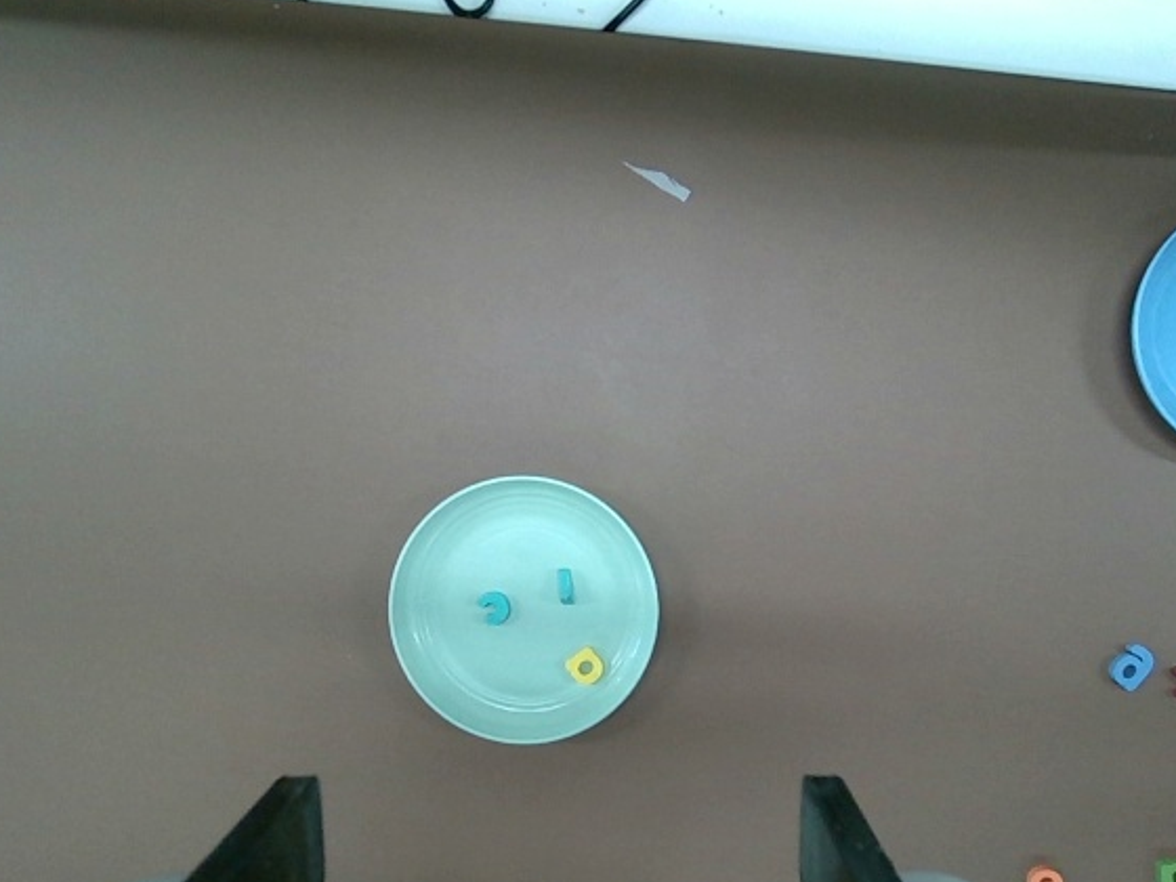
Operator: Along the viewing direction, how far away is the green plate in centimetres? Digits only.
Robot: 61.0
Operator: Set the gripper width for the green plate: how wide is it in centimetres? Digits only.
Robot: 19.6
